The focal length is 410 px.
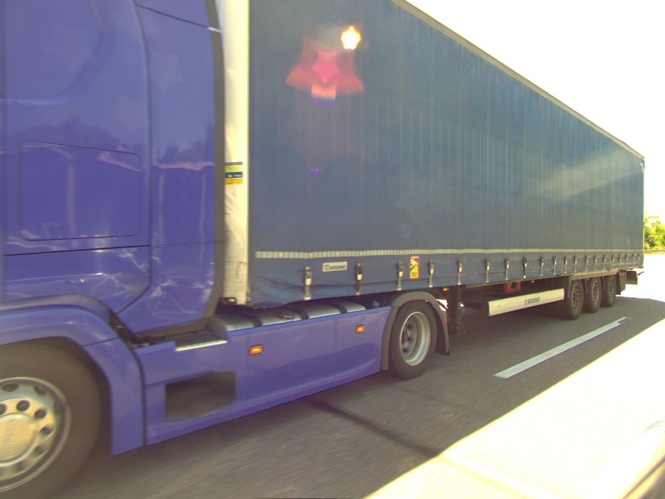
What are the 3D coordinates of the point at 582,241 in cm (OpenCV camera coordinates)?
(494, -16, 854)

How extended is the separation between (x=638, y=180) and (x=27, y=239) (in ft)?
45.4

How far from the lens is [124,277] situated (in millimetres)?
2521

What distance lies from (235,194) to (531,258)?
5406mm

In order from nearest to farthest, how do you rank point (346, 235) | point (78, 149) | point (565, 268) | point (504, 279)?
1. point (78, 149)
2. point (346, 235)
3. point (504, 279)
4. point (565, 268)

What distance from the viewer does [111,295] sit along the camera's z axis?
8.06 ft

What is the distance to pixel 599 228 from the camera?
935cm

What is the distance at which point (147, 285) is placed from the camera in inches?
103

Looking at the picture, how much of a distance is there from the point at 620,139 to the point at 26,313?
482 inches

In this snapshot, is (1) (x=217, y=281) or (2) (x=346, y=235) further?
(2) (x=346, y=235)

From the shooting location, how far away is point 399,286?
4.45 metres

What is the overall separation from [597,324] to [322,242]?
6580 millimetres

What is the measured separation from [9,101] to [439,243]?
419 cm

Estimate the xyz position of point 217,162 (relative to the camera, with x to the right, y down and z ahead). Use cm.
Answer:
(-85, -62, 299)

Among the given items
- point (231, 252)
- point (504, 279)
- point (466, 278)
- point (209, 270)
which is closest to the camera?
point (209, 270)

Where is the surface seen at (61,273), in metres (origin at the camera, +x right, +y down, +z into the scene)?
(-1.57, 0.14, 2.29)

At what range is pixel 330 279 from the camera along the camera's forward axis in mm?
3724

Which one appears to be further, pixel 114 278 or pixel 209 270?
pixel 209 270

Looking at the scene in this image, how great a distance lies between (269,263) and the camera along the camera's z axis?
3.28m

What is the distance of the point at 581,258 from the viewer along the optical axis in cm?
847

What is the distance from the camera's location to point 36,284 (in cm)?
221

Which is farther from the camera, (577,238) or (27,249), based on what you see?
(577,238)

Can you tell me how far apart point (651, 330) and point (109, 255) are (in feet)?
27.7
